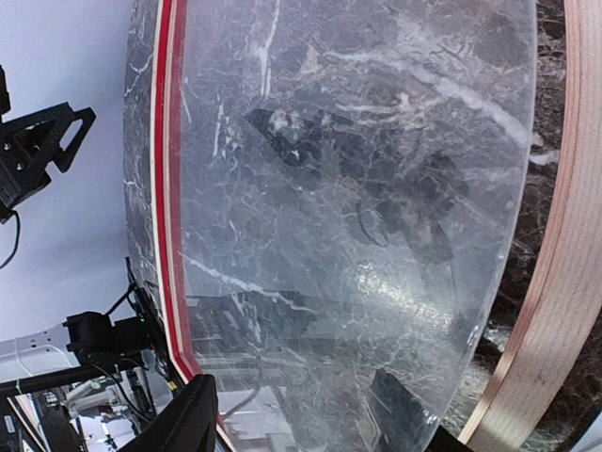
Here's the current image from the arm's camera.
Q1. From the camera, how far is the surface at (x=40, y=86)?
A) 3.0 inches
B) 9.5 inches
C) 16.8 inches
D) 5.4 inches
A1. C

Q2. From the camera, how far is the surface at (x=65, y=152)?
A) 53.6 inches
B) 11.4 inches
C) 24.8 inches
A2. B

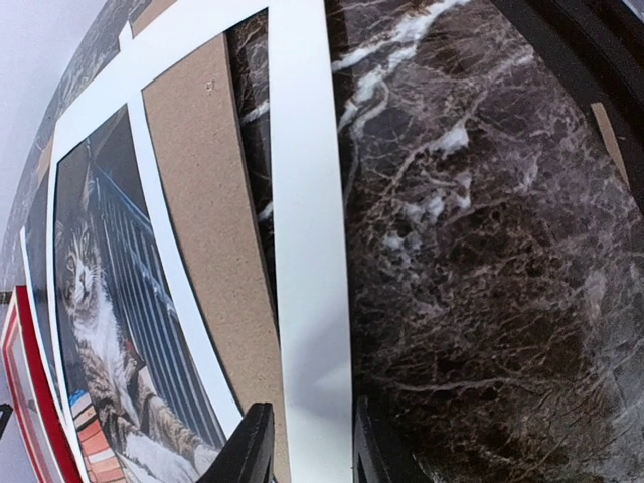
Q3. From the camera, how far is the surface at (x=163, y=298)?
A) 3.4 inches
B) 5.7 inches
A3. B

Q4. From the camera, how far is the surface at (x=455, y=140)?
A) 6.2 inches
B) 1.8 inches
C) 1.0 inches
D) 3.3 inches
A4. D

